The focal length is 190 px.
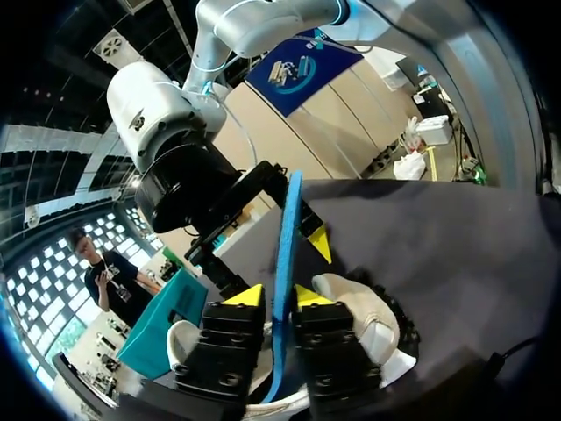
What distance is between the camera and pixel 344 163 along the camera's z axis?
2140mm

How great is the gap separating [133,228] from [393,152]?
26.554 feet

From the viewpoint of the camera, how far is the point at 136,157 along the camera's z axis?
13.8 cm

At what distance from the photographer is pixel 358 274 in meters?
0.238

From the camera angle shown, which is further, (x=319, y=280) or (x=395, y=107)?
(x=395, y=107)

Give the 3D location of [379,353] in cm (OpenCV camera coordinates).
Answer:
(6.5, 8.8, 8.0)

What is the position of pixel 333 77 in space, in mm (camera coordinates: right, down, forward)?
(509, -1280, 1323)

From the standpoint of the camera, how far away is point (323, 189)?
62.6 centimetres

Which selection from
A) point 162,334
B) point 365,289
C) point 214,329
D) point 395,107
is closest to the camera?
point 214,329

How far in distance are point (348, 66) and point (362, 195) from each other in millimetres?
1617

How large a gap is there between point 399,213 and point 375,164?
7.426 feet

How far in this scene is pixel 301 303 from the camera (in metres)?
0.088

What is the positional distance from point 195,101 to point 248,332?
0.307 metres

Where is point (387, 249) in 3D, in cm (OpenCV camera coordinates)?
(15.6, 4.9, 22.9)

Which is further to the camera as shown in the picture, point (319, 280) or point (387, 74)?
point (387, 74)

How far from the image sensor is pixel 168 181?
0.308ft

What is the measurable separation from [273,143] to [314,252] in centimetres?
184.2

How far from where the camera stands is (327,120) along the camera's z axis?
77.03 inches

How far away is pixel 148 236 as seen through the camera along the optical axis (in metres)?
5.732

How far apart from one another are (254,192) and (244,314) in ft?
0.355

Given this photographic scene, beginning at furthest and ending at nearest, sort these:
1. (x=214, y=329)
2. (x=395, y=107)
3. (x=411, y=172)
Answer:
1. (x=395, y=107)
2. (x=411, y=172)
3. (x=214, y=329)

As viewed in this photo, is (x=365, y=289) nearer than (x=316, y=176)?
Yes

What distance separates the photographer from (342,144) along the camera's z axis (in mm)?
2070
